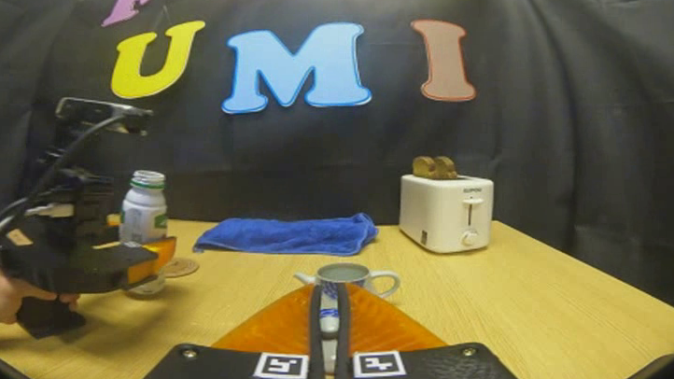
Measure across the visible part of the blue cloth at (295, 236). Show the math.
True size ~ 34.1 cm
Edges: (198, 240), (376, 233)
Size in pixels = sqrt((376 - 198)**2 + (240 - 233)**2) = 178 px
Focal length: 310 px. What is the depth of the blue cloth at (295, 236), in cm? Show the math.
Distance from the camera = focal length * true size / size in pixels = 310 * 34.1 / 178 = 59.4 cm
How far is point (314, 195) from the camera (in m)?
0.74
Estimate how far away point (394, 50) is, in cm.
62.8
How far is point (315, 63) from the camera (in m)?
0.67
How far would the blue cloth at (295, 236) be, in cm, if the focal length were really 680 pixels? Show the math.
Distance from the camera = focal length * true size / size in pixels = 680 * 34.1 / 178 = 130.3 cm
